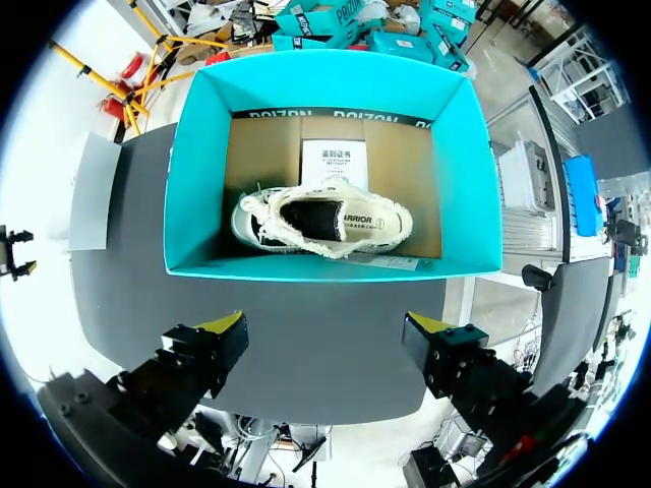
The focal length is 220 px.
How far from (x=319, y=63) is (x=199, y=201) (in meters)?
0.26

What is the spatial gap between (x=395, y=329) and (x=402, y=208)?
217 mm

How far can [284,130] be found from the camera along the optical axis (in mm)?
344

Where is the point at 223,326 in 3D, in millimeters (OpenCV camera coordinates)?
(-51, 42, 91)

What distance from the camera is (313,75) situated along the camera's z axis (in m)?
0.24

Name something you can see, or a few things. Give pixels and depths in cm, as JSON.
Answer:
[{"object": "teal shoebox", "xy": [203, 153], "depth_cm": 26.2}, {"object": "white printed sheet", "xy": [337, 164], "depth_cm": 34.7}]

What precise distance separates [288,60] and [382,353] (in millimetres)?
503

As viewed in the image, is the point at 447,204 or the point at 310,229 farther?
the point at 447,204

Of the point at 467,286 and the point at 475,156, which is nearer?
the point at 475,156

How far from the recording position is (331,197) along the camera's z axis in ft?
0.86

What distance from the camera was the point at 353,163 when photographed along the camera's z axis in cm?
34.6

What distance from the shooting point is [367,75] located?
239 millimetres

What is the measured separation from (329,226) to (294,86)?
22.9cm

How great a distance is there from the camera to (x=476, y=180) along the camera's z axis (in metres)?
0.24

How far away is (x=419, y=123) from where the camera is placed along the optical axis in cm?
33.2

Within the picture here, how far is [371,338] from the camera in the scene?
0.35 meters

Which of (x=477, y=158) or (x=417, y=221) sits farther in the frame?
(x=417, y=221)

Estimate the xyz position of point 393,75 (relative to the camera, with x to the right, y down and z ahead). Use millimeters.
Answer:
(97, -244, 232)
